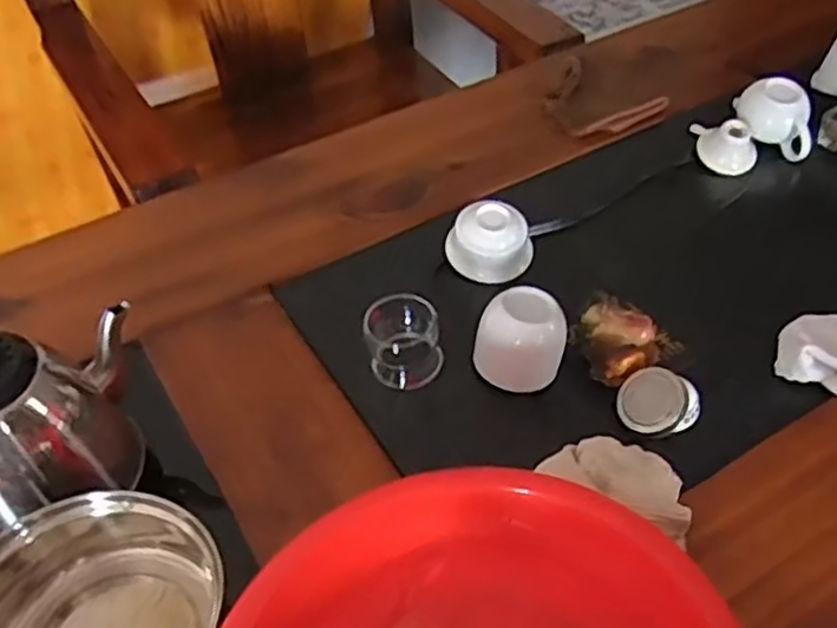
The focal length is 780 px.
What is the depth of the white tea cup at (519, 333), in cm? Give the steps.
Endpoints: (519, 285), (519, 393)
True size ≈ 9.2 cm
Apparent size = 393 − 285 = 108 px
Distance from the camera = focal length × true size ÷ apparent size = 780 × 9.2 ÷ 108 = 66.4 cm
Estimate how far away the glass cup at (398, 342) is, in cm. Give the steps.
Endpoints: (403, 293), (403, 391)
True size ≈ 8.5 cm
Apparent size = 391 − 293 = 98 px
Distance from the camera = focal length × true size ÷ apparent size = 780 × 8.5 ÷ 98 = 67.7 cm
